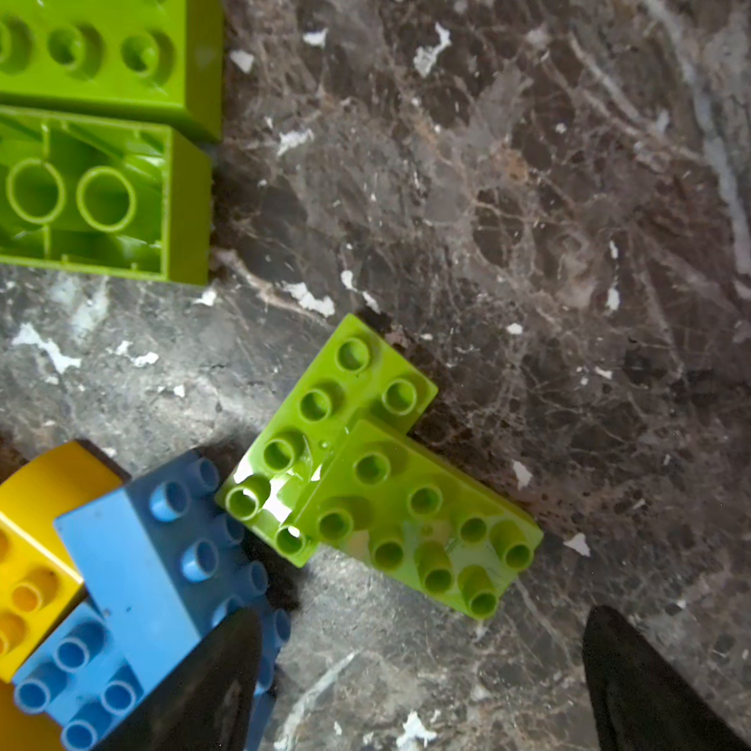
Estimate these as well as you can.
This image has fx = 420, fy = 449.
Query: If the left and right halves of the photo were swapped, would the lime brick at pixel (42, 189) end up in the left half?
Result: No
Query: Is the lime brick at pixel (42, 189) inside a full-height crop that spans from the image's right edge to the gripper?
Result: No
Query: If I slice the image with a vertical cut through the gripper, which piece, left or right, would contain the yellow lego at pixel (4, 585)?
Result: Left
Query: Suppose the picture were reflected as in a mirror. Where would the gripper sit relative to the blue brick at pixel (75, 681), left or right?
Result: Left
